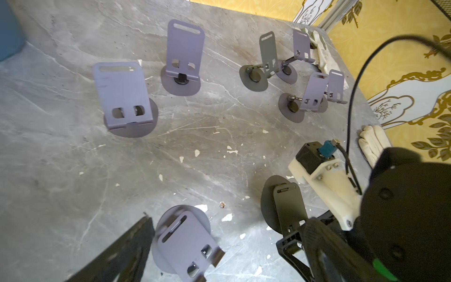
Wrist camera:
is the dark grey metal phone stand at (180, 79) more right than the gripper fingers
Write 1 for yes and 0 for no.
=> 0
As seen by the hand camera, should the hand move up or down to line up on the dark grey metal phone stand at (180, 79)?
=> up
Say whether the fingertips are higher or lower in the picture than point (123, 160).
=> lower
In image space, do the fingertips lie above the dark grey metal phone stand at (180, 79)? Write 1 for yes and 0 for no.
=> 0
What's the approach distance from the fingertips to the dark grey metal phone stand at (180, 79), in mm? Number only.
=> 272
